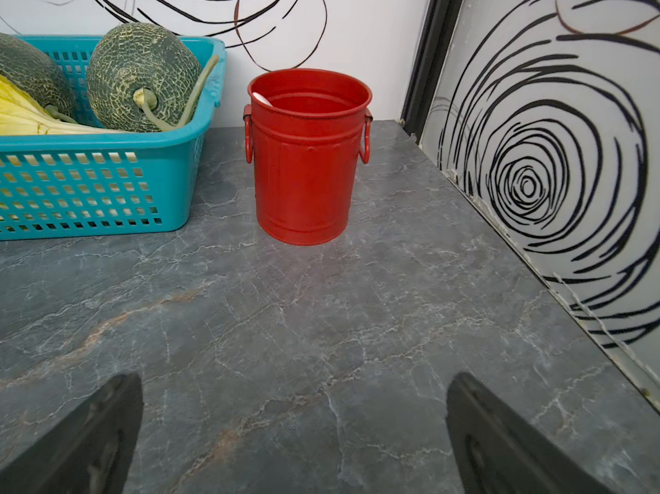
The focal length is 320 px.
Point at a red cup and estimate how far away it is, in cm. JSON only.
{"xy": [307, 160], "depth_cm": 23.7}
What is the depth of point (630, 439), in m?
0.182
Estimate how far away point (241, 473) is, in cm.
16.4
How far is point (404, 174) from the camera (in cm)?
37.6
